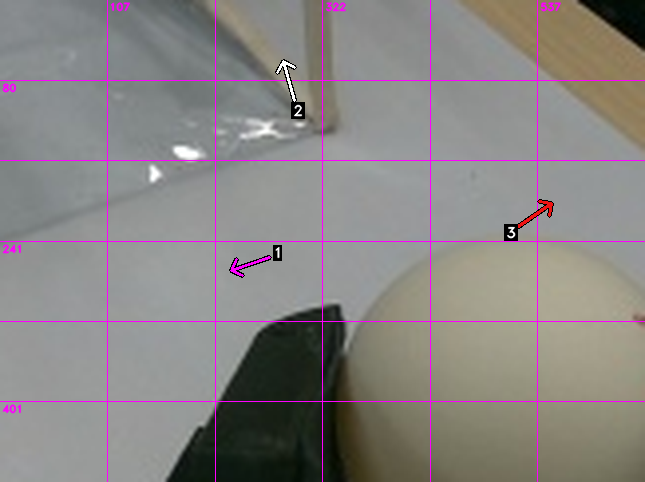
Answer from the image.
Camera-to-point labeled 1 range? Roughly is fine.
approximately 32 cm
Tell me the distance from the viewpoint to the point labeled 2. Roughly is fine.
approximately 40 cm
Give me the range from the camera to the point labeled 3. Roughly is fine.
approximately 36 cm
